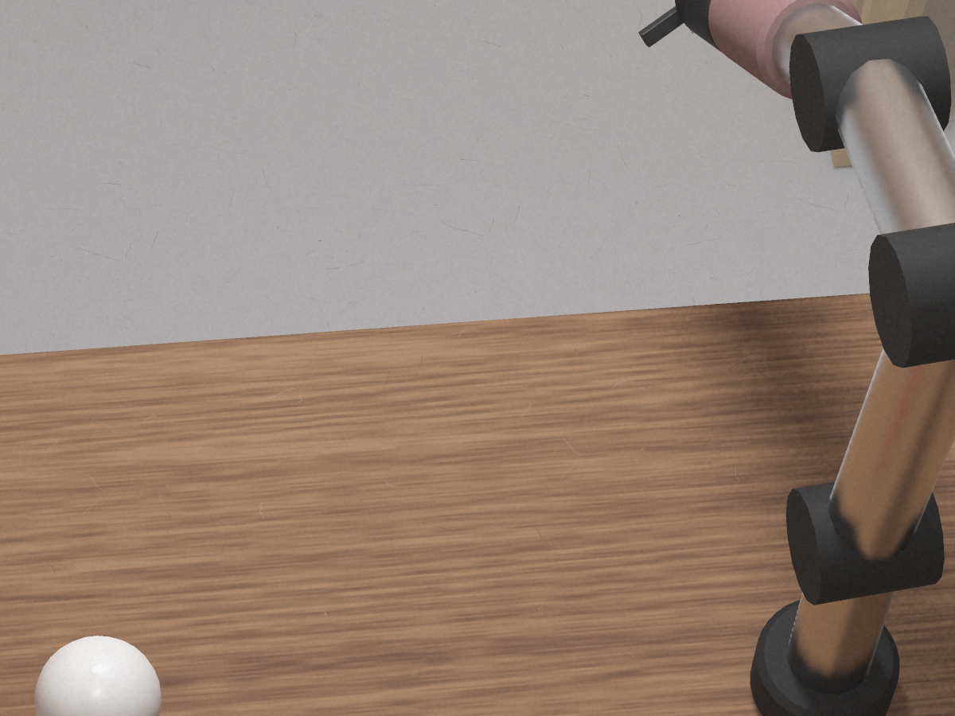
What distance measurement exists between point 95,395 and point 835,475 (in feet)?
1.394

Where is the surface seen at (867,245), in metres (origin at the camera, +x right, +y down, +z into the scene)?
(0.358, -0.104, 3.091)

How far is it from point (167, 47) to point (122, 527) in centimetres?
136.3

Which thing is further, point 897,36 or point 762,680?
point 762,680

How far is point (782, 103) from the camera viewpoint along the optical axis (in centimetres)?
317.6

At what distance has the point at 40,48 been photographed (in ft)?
10.392

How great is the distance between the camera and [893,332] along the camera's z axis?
1479 mm

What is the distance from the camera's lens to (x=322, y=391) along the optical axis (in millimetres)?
1928

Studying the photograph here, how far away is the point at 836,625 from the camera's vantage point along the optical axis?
5.700 ft

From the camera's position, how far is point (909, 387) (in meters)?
1.522

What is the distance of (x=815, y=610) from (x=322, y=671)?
0.910 feet

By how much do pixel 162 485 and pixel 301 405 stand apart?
0.310 feet

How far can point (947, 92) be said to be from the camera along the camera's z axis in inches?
64.69

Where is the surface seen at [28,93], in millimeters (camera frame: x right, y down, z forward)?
(-420, -247, 3138)

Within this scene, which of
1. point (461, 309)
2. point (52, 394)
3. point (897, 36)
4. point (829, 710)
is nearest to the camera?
point (897, 36)

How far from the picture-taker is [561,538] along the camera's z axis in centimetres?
188.3

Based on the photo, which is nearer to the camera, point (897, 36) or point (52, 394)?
point (897, 36)

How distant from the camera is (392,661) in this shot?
183.6 cm

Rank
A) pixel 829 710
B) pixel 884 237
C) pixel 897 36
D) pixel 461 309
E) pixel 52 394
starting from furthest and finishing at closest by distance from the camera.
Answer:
pixel 461 309
pixel 52 394
pixel 829 710
pixel 897 36
pixel 884 237

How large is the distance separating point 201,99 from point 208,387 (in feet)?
4.098

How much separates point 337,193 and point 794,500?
1.441 meters

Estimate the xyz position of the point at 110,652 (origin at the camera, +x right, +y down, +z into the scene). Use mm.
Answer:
(-192, 154, 1759)
